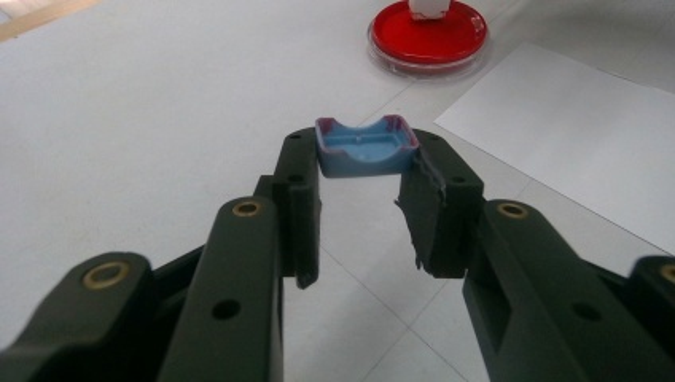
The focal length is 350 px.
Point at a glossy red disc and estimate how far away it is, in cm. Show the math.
Pixel: (440, 42)
Endpoints: (371, 33), (486, 33)
Apparent size = 486 - 371 = 115 px
True size ≈ 7.4 cm
Depth = focal length × true size / apparent size = 350 × 7.4 / 115 = 22.5 cm
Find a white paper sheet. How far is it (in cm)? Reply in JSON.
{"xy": [577, 124], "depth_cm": 19.1}
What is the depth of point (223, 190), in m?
0.18
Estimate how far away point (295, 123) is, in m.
0.21
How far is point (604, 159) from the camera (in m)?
0.18
